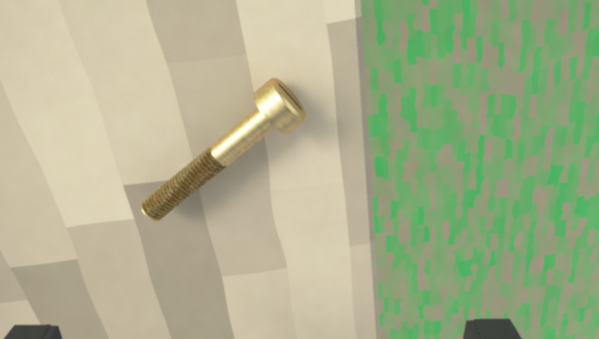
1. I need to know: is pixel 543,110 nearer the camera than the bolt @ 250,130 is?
no
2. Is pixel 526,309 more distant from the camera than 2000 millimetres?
no
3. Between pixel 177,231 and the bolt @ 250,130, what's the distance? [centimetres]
5.1 centimetres
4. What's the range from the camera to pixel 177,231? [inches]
6.9 inches
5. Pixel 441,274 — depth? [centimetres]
100.7 centimetres
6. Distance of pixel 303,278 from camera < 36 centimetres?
yes
